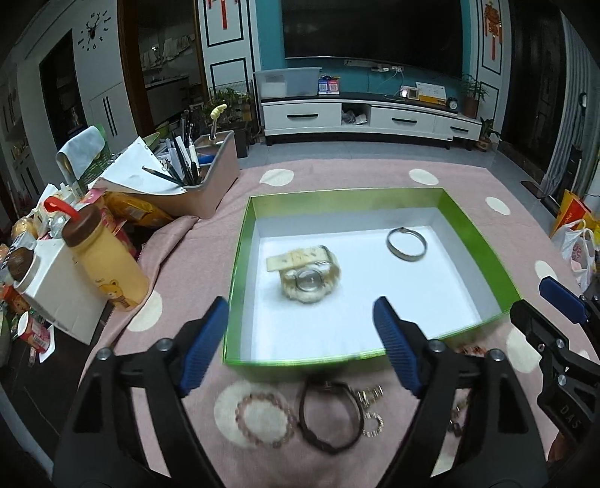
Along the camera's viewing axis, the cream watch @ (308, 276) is 25.8 cm out.
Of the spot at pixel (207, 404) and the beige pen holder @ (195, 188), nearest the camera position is the spot at pixel (207, 404).
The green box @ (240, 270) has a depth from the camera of 21.2 cm.
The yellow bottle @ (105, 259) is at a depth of 19.9 cm.
